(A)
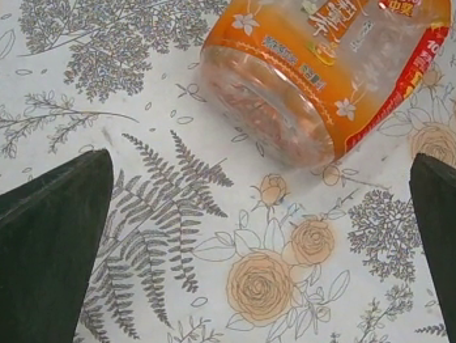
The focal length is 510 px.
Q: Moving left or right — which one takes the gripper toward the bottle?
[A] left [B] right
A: B
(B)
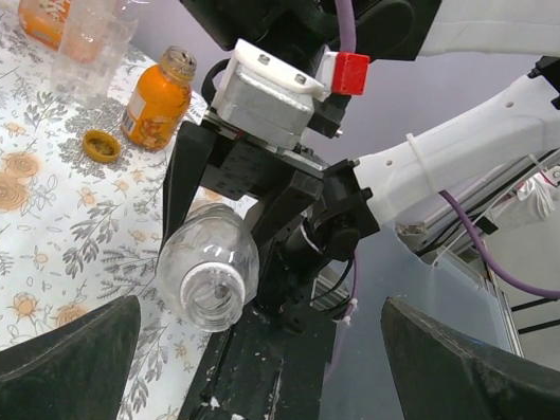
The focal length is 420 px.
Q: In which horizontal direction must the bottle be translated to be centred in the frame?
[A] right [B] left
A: A
